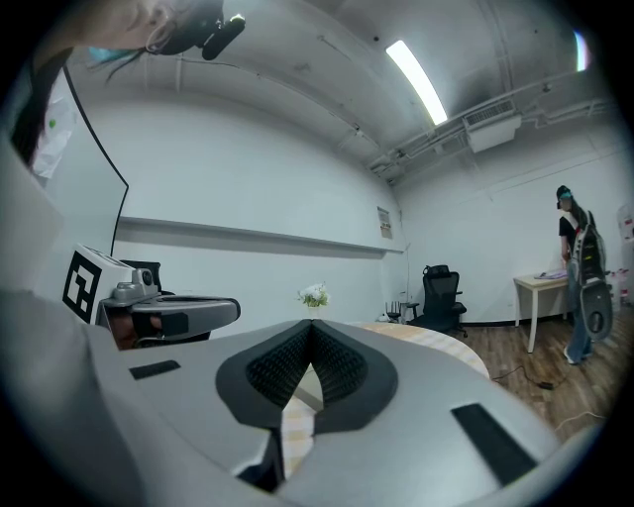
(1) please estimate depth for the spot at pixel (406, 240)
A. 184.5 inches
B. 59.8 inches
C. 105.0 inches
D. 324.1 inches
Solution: C.
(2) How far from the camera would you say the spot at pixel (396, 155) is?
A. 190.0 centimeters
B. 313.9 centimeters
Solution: A.
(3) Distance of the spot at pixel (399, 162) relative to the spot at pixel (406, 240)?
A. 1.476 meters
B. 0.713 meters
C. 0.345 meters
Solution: A.
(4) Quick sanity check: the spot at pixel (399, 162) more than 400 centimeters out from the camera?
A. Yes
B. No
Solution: B.
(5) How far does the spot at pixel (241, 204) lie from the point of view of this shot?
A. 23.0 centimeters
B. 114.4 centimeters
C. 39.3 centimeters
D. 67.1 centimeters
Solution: B.
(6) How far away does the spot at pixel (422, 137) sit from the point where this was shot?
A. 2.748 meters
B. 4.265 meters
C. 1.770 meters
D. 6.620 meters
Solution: C.
